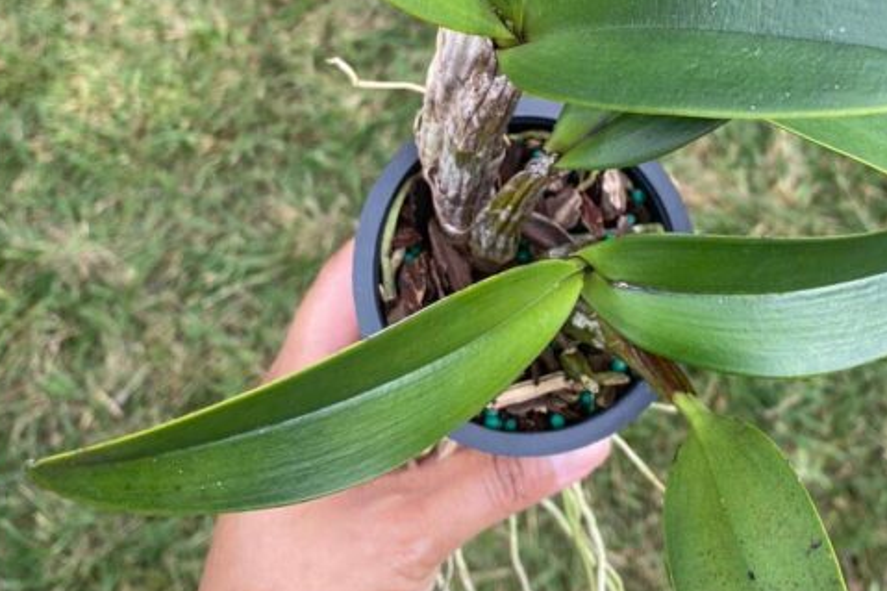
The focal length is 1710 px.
The width of the black plastic pot is 4.0 inches.
The range from the camera to the black plastic pot is 18.7 inches.
From the lens, the orchid plant is about 14.7 inches away.
